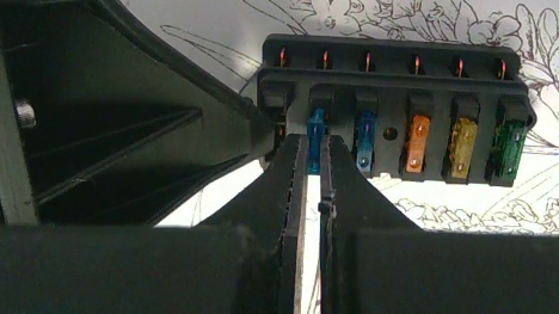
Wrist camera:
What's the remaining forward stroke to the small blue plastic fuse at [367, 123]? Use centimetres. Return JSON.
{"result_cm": 0.8}
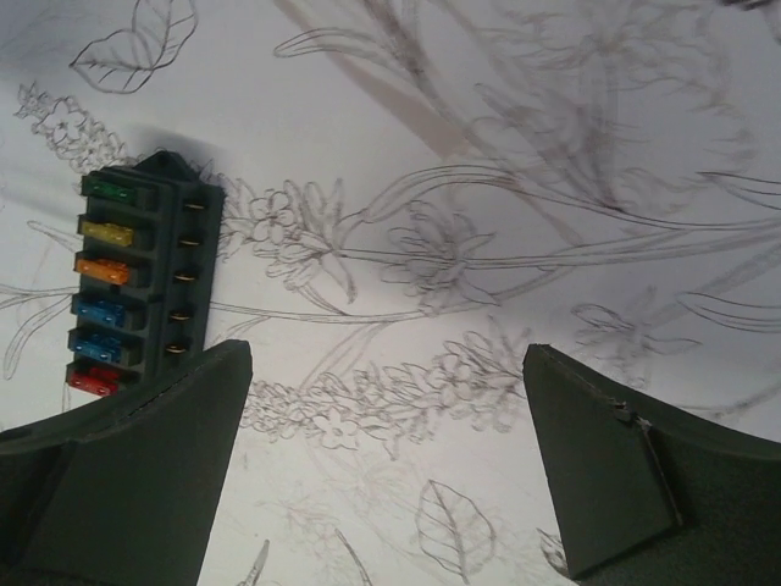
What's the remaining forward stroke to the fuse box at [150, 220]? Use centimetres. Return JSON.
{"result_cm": 5.9}
